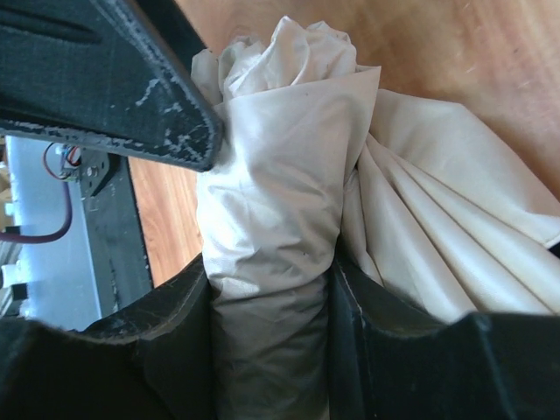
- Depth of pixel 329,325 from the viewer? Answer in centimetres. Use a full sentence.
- The camera is separated from pixel 329,325 by 10.8cm.
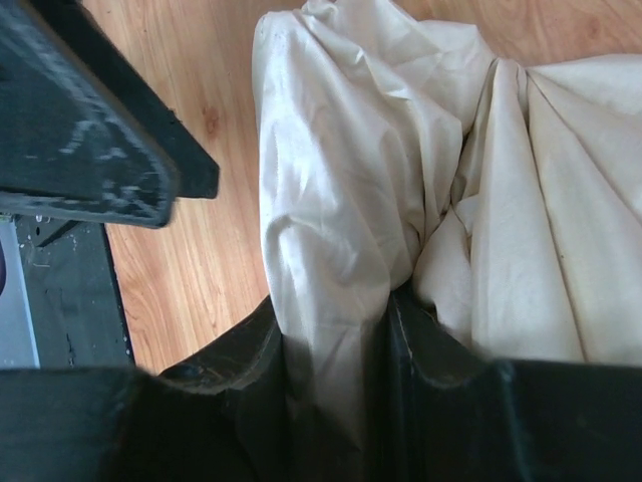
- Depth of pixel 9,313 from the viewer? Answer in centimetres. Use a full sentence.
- The camera is separated from pixel 9,313 by 36.7cm.
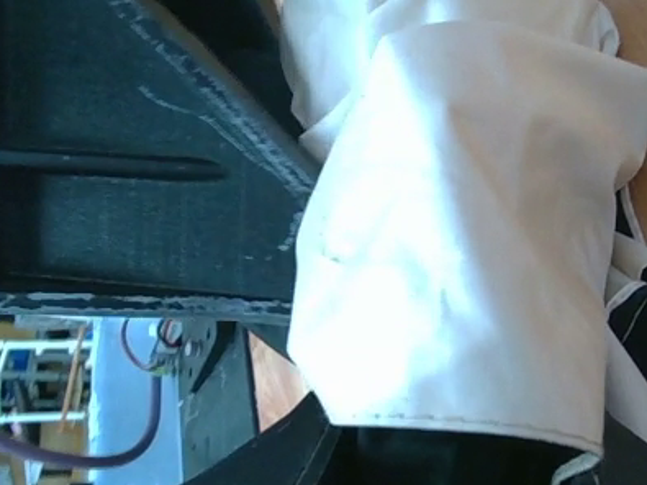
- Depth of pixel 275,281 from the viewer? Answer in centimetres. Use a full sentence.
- The camera is separated from pixel 275,281 by 11.7cm.
